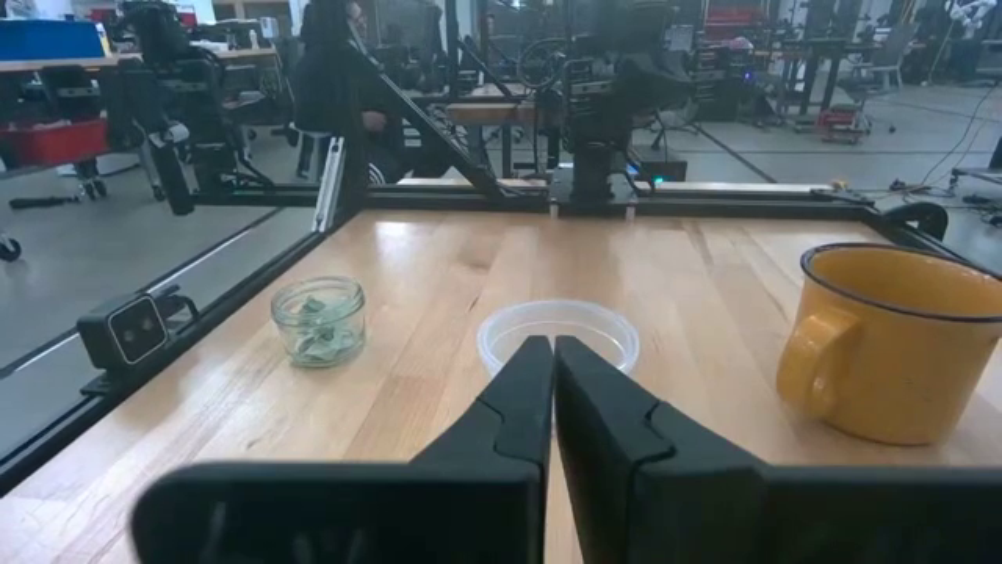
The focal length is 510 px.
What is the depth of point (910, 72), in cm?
427.5
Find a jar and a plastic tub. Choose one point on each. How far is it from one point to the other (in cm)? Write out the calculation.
Jar: at (318, 306), depth ≈ 42.1 cm
Plastic tub: at (551, 318), depth ≈ 37.8 cm
Offset in the image plane ≈ 19.0 cm
Depth offset = 42.1 - 37.8 = 4.3 cm
Total distance = √(offset in the image plane² + depth offset²) = √(19.0² + 4.3²) = 19.5 cm
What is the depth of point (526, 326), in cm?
37.5
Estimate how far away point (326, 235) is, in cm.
67.7
